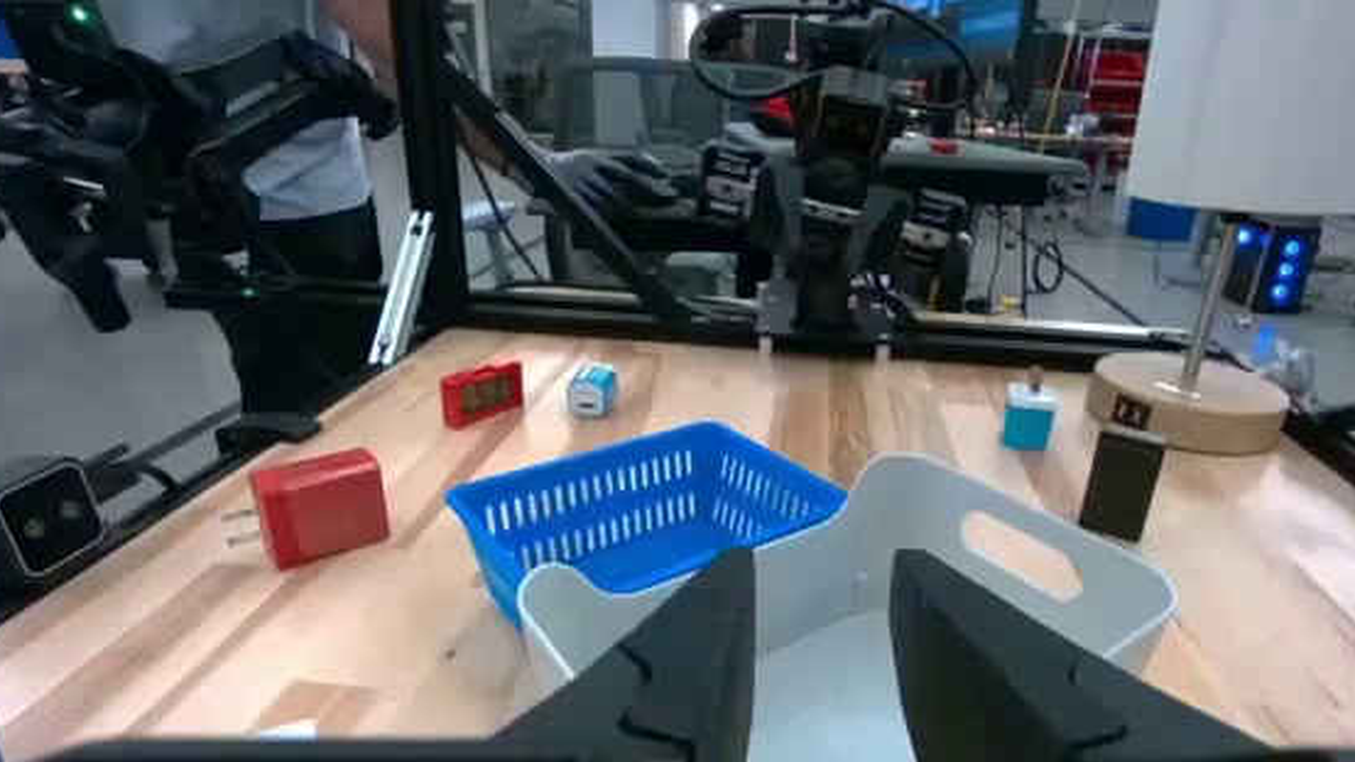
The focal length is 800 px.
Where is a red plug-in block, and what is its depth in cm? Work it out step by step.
Pixel: (317, 493)
Edge pixels: (310, 458), (332, 554)
Size in pixels = √((332 − 310)² + (554 − 458)²) = 98 px
Actual size ≈ 5.0 cm
Distance from the camera = focal length × actual size ÷ size in pixels = 800 × 5.0 ÷ 98 = 40.8 cm
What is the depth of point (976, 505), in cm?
33.7
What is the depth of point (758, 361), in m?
0.713
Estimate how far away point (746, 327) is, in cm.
74.1
